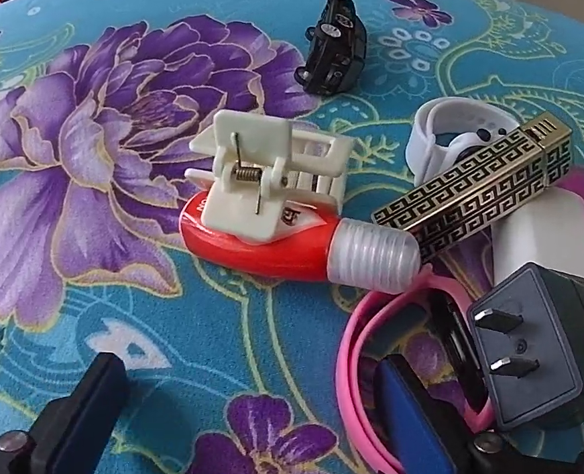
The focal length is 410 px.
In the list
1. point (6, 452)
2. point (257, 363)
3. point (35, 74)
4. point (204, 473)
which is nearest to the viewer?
point (6, 452)

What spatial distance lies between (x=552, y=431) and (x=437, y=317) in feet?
0.195

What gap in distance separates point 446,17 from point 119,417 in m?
0.292

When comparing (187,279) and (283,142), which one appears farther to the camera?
(187,279)

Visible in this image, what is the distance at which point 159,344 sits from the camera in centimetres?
12.2

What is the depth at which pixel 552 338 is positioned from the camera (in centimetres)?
8.2

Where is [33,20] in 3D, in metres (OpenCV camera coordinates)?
(-0.215, -0.190, 0.265)

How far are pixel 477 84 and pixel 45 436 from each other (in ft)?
0.797

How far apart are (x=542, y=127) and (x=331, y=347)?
0.106 metres

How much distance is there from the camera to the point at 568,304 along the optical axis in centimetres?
8.9

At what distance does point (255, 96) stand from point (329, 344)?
0.126 metres

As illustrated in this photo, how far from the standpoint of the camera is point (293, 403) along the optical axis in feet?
0.371

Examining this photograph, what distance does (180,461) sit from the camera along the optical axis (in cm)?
10.1

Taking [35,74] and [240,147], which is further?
[35,74]

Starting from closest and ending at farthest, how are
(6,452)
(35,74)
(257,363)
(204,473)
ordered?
(6,452), (204,473), (257,363), (35,74)

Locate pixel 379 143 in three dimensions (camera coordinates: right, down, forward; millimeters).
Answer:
(39, -41, 175)

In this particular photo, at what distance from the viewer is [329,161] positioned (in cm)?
12.8

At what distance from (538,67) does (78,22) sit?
1.084ft

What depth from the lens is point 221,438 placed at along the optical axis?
106 millimetres

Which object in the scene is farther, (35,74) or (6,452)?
(35,74)

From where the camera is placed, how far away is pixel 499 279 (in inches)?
5.33

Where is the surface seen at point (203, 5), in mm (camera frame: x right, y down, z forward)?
(-58, -165, 254)

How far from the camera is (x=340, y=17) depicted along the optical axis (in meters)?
0.188
